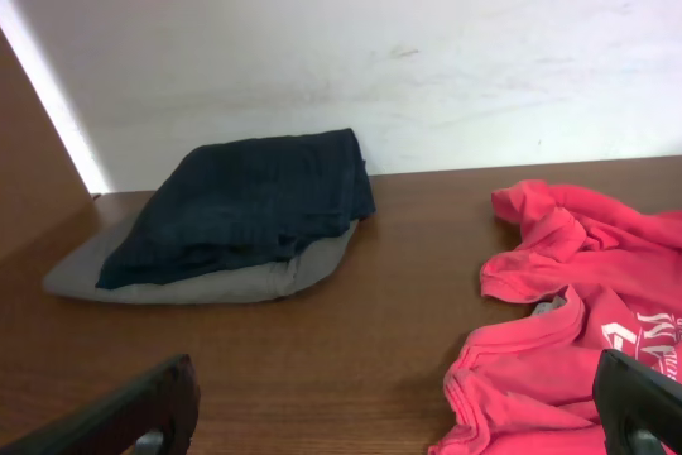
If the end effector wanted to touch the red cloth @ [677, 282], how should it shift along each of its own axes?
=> Right 24.1 cm, down 12.5 cm, forward 22.6 cm.
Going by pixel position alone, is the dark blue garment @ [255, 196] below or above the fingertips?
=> Above.
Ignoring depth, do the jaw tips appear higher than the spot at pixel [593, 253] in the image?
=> No.
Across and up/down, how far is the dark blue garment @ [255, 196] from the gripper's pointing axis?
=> Left 16.5 cm, down 10.1 cm.
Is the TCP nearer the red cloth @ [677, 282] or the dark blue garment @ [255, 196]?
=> The red cloth.
